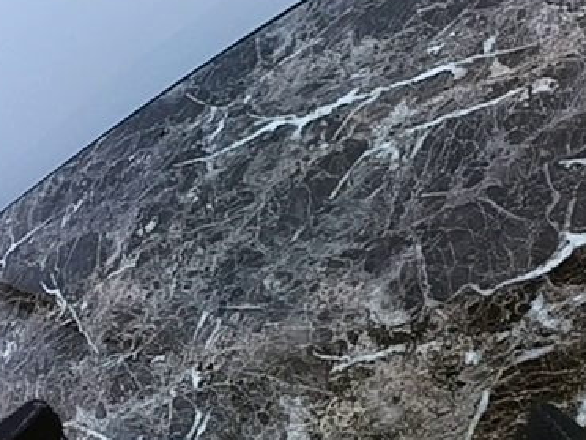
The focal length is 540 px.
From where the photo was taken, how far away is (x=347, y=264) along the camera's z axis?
13.30 inches

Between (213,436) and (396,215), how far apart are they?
0.189 m

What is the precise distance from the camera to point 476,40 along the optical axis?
345mm

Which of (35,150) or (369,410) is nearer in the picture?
(369,410)

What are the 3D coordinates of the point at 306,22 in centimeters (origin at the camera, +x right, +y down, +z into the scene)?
(1.2, -17.9, 47.1)

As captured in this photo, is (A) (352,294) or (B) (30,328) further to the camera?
(B) (30,328)

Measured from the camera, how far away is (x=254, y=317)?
36.4cm

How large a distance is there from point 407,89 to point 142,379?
29.7 centimetres

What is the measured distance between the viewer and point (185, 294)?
0.416 meters

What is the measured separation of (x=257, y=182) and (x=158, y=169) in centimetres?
14.0

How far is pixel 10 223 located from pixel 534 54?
2.271 ft

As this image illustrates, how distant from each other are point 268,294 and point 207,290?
6.0 cm

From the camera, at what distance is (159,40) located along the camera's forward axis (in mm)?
543

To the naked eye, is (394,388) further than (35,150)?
No

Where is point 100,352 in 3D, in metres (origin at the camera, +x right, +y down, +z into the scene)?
(-0.170, 0.120, 0.452)

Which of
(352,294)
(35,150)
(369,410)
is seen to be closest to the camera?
(369,410)

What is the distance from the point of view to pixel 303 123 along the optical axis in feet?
1.360

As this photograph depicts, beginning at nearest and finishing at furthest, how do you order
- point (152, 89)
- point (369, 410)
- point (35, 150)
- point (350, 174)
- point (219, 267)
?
1. point (369, 410)
2. point (350, 174)
3. point (219, 267)
4. point (152, 89)
5. point (35, 150)

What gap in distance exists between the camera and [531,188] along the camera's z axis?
0.281 m

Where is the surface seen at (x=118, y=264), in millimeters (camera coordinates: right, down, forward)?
(-162, 43, 488)

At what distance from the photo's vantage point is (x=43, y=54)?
21.40 inches

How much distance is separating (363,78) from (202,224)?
174mm

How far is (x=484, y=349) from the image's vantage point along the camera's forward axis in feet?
0.862
